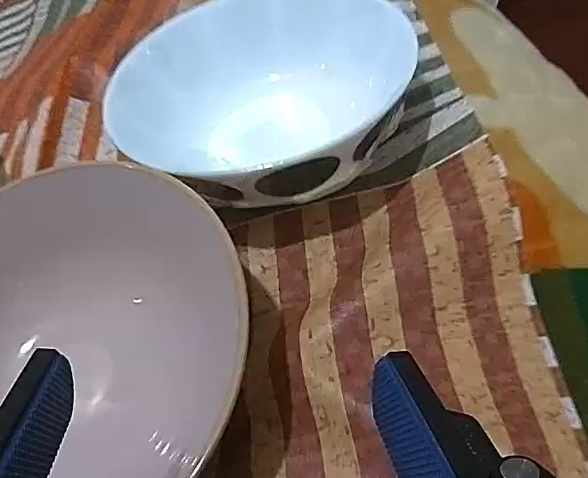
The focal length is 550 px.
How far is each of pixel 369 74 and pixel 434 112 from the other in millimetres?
37

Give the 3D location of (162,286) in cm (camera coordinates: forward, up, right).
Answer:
(19.3, -1.7, -4.7)

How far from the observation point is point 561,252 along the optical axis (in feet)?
0.678

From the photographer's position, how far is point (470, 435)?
0.086 metres

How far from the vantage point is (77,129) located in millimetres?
293

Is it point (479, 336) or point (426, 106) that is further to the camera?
point (426, 106)

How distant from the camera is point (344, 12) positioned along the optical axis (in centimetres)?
26.2

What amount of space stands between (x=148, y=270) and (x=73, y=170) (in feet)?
0.174

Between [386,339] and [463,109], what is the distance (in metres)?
0.106

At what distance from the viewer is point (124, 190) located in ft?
0.655

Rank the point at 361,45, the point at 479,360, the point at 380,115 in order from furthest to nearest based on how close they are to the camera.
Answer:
the point at 361,45
the point at 380,115
the point at 479,360

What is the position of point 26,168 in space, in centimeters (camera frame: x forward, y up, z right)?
(26.9, 3.8, -14.2)

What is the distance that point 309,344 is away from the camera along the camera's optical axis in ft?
0.632

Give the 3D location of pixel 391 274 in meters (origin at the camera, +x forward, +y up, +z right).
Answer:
(0.197, -0.013, 0.035)

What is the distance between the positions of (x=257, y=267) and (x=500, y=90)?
0.157m

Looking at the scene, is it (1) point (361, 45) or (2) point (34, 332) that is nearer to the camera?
(2) point (34, 332)

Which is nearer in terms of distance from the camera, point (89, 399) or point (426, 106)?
point (89, 399)

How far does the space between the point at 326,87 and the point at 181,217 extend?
0.125m

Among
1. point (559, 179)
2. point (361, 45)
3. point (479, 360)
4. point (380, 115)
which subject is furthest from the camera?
point (361, 45)

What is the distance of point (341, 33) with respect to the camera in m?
0.265

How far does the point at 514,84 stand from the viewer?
10.75 inches

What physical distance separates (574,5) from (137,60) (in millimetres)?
1435

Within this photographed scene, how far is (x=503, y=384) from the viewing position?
6.63 inches
